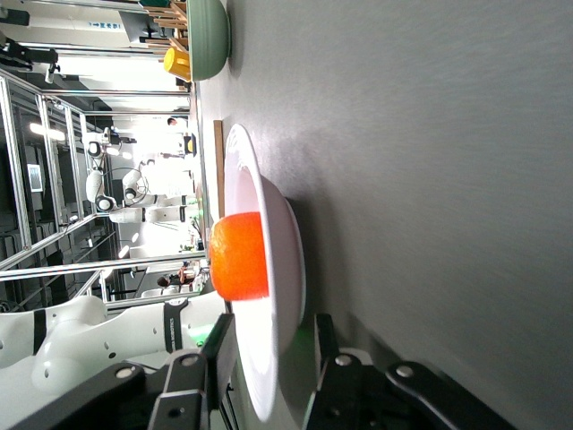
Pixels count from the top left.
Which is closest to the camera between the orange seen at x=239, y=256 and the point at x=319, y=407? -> Depth-wise, of the orange seen at x=239, y=256 and the point at x=319, y=407, the nearer is the point at x=319, y=407.
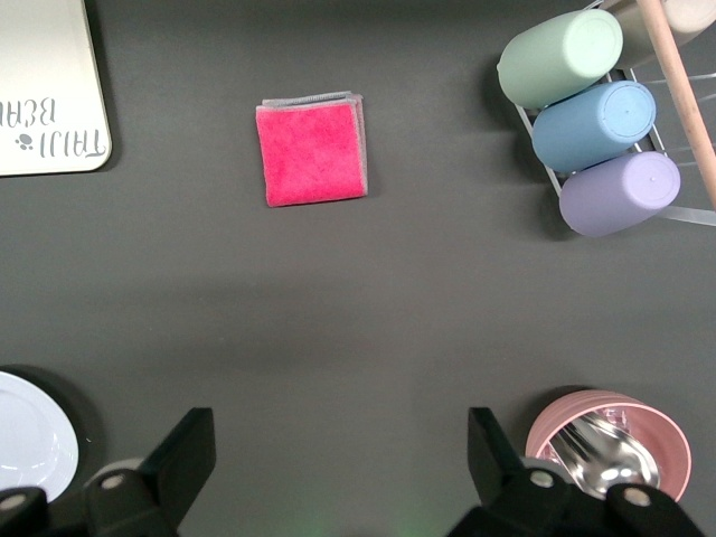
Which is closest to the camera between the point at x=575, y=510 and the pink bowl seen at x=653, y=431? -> Depth-wise, of the point at x=575, y=510 and the pink bowl seen at x=653, y=431, the nearer is the point at x=575, y=510.
